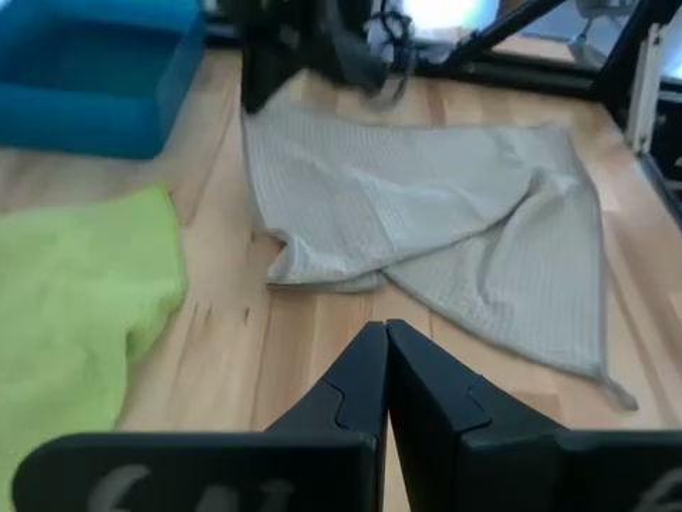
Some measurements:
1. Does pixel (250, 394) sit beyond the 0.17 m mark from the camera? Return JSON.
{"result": true}
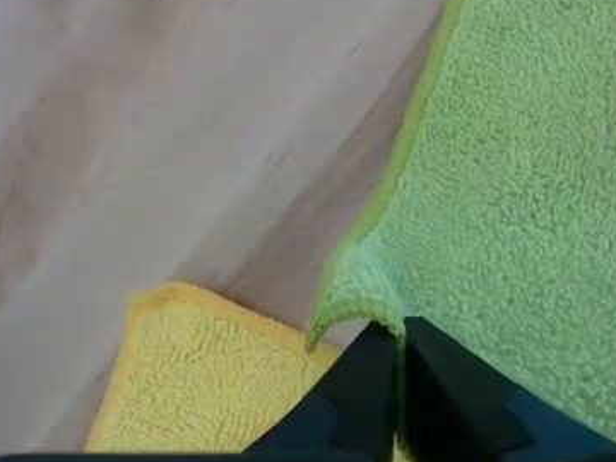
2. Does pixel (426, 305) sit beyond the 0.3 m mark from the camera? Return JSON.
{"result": false}
